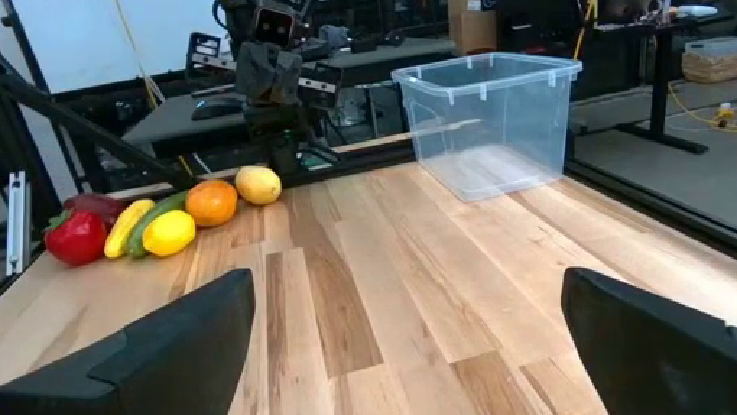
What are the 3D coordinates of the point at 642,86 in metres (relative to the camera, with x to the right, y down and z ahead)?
(2.194, -0.974, 3.713)

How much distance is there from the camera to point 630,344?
0.272 feet

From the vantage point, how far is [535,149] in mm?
585

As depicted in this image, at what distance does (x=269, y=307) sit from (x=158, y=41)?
2974 millimetres

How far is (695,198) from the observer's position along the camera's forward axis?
2279 millimetres

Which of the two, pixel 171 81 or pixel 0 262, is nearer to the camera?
pixel 0 262

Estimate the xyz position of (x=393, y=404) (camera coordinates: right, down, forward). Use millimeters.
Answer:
(17, 133, 316)

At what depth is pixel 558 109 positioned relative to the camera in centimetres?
56.3

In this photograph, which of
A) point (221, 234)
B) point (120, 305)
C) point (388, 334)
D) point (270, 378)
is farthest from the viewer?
point (221, 234)

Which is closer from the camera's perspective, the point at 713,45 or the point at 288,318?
the point at 288,318

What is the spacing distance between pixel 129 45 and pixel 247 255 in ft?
9.44

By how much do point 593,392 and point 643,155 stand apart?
3079 millimetres

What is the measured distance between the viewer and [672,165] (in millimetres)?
2690

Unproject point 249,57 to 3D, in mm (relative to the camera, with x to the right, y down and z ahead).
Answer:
(-134, -169, 529)

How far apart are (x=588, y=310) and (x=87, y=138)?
762 mm

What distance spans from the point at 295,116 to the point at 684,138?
10.422ft

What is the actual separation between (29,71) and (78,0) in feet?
1.69

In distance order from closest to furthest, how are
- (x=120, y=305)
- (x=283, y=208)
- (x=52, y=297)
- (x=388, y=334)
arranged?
(x=388, y=334) → (x=120, y=305) → (x=52, y=297) → (x=283, y=208)

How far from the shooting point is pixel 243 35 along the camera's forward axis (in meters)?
0.60

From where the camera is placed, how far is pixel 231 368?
3.66 inches

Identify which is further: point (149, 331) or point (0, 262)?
point (0, 262)

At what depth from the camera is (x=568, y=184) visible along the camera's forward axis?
0.60 m

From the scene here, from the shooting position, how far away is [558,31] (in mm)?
2451
